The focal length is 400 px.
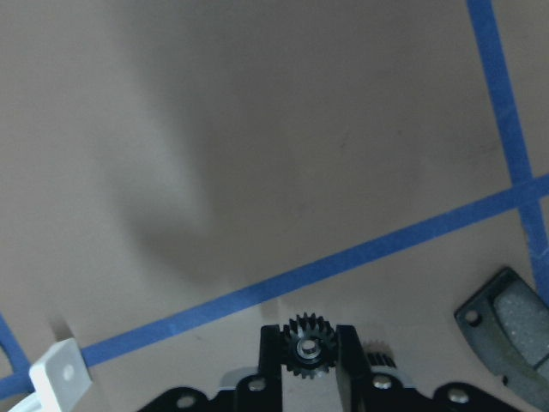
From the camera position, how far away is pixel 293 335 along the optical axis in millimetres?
147

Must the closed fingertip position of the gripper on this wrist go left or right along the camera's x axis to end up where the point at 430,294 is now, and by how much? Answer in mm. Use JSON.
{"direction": "right", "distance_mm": 59}

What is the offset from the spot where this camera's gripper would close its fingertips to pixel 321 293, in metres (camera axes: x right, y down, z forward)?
(0.008, -0.018, 0.021)

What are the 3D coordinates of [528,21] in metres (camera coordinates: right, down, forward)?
(0.103, -0.076, 0.162)

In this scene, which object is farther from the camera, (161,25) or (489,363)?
(489,363)

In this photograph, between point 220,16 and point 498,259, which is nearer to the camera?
point 220,16

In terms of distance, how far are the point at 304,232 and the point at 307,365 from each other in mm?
59

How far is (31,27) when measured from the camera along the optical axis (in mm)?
150

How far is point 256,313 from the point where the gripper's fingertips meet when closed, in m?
0.03

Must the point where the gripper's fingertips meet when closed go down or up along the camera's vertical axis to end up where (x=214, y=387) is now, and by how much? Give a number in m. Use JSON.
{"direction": "down", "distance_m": 0.028}

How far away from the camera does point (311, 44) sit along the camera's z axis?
6.22 inches

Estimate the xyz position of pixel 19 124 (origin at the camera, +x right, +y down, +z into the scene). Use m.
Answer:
(-0.102, -0.033, 0.158)

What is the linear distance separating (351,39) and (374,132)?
0.125ft

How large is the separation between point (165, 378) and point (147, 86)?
0.13 metres

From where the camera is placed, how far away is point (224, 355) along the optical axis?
7.29 inches

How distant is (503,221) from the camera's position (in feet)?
0.59

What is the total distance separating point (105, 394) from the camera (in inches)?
7.29

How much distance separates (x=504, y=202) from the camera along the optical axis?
178 millimetres

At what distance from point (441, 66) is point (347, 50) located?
0.04 meters

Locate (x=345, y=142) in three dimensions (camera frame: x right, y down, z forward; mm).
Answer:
(29, -27, 168)

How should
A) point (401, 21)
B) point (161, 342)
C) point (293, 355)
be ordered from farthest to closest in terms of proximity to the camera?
point (161, 342) → point (401, 21) → point (293, 355)

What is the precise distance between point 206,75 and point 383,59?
71 mm

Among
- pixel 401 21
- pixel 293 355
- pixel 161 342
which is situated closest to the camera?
pixel 293 355

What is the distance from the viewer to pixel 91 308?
0.18m

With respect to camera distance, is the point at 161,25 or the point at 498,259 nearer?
the point at 161,25

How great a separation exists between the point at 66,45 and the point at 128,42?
2.3cm

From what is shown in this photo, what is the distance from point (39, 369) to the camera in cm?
15.4
